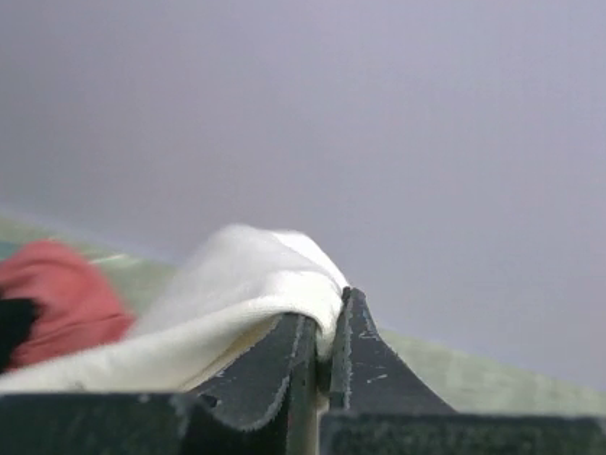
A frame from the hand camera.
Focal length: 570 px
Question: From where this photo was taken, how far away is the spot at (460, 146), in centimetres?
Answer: 47.0

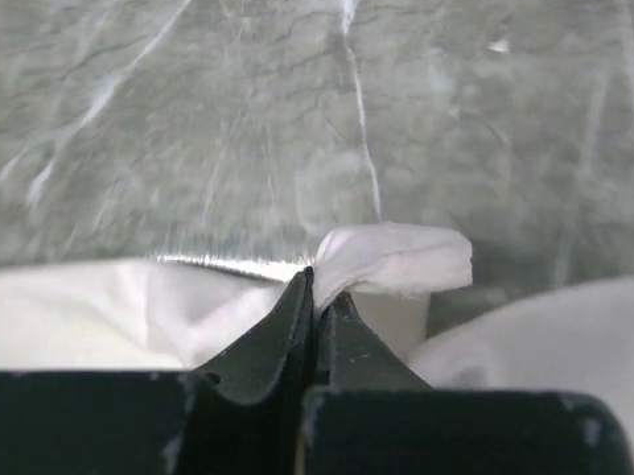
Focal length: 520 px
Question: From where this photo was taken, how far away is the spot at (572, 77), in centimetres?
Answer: 18.0

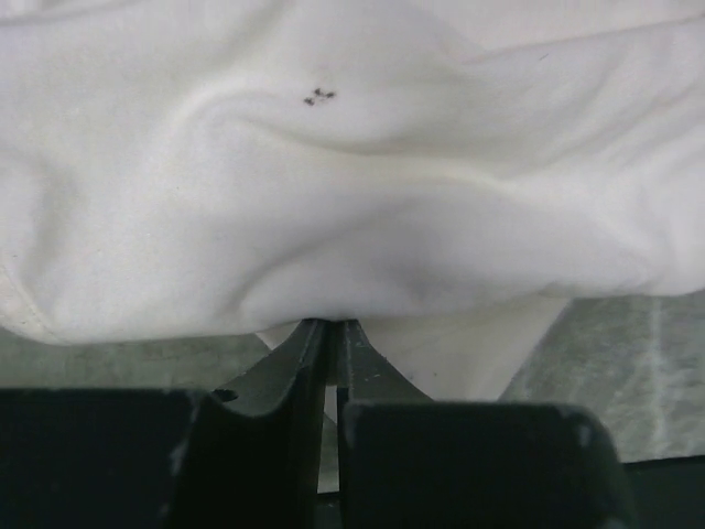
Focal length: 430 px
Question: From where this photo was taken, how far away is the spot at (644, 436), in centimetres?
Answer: 22.1

